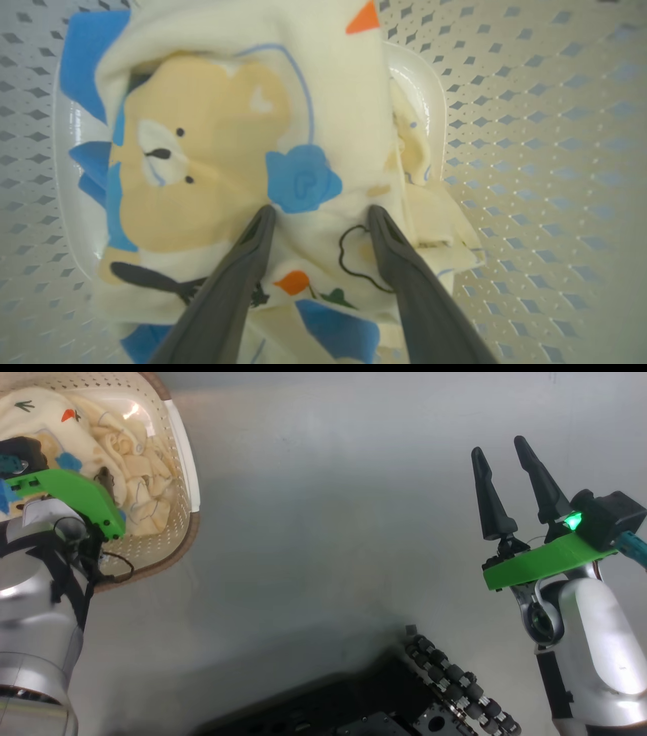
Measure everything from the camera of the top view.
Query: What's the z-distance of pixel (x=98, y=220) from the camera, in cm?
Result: about 14.9cm
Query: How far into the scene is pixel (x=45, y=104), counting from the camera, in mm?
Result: about 129mm
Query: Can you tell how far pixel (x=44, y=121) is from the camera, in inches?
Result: about 5.1in
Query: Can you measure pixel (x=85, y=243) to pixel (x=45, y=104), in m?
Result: about 0.084m
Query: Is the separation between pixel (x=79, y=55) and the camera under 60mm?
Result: no
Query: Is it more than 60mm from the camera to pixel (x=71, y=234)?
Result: yes
